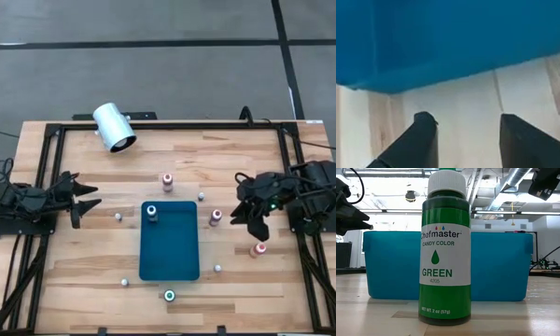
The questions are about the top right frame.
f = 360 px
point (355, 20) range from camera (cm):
35.7
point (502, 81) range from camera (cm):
32.2
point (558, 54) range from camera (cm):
31.2
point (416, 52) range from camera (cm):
36.0
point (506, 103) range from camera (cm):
31.6
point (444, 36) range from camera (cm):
35.6
